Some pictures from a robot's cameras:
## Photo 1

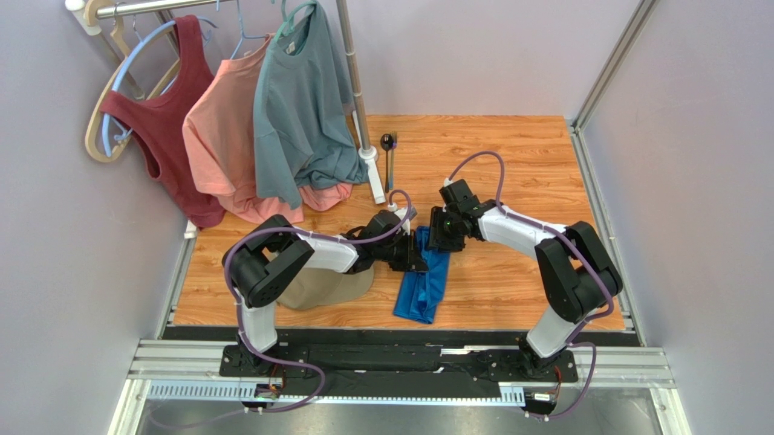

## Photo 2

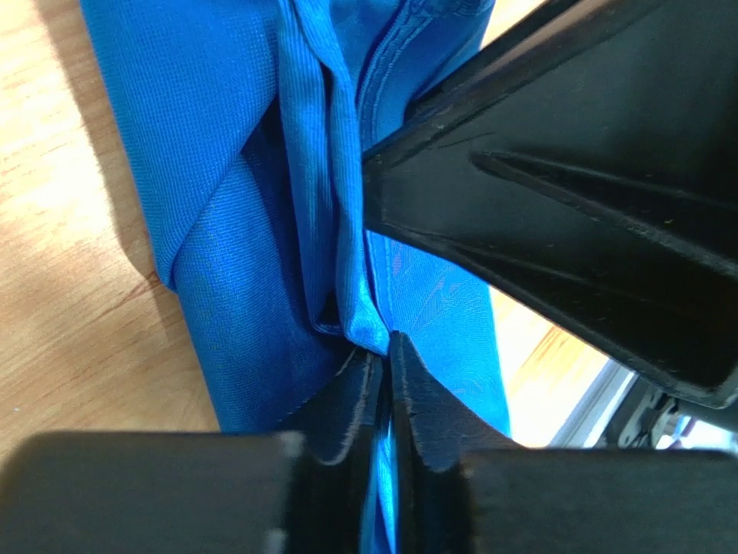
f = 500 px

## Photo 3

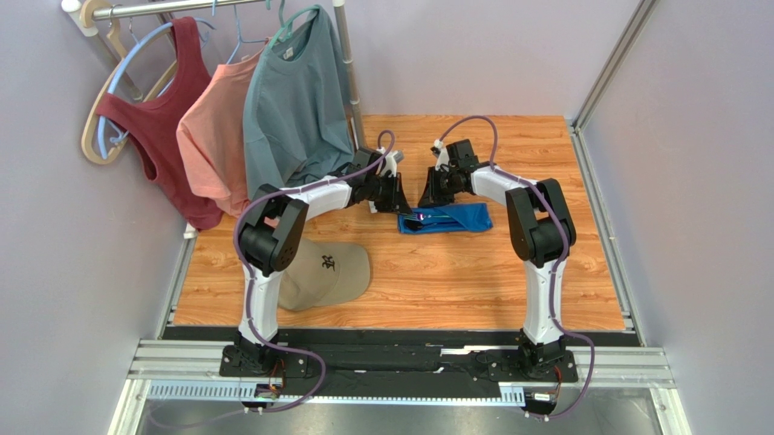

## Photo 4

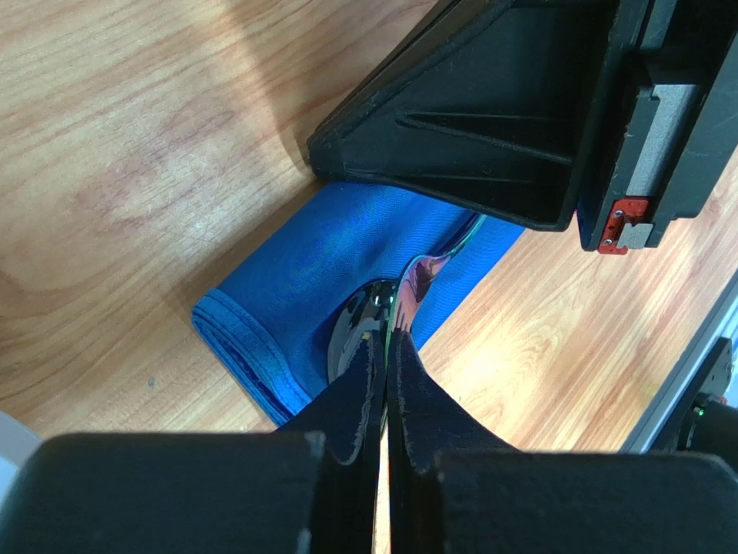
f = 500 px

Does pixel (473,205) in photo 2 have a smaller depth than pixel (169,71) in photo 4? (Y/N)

Y

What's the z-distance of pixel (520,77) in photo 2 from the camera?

roughly 7.1 cm

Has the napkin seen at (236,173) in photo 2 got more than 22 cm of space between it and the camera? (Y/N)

N

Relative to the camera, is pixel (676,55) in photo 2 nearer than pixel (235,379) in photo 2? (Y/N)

Y

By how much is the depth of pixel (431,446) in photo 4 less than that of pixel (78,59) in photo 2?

2.3 cm

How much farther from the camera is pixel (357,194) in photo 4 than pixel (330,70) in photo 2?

5.8 cm

